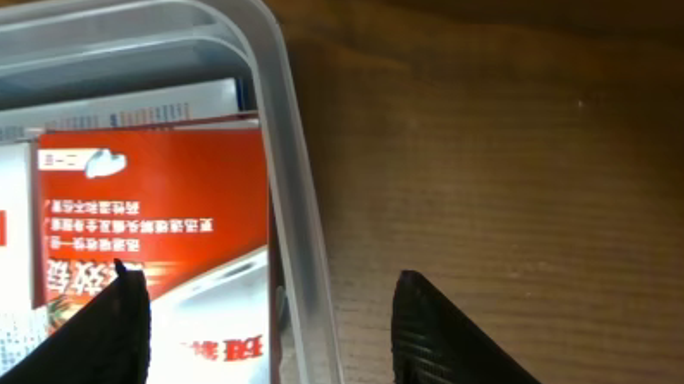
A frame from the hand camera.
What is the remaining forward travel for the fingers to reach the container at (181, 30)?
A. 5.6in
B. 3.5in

A

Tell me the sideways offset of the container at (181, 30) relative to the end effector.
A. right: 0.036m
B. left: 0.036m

B

